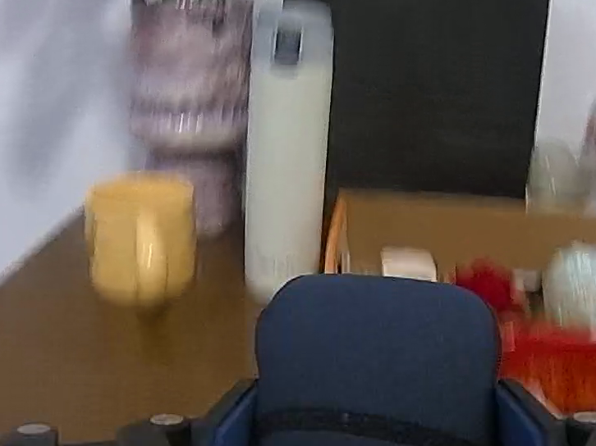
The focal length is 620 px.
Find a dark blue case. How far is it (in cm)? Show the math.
Location: (376, 414)
Edge pixels: (252, 414), (498, 432)
Size in pixels = √((498 - 252)² + (432 - 414)²) = 247 px
Actual size ≈ 5.2 cm
Distance from the camera = focal length · actual size / size in pixels = 620 · 5.2 / 247 = 13.1 cm
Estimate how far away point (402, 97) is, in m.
0.574
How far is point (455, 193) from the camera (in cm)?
60.3
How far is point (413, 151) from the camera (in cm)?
59.1
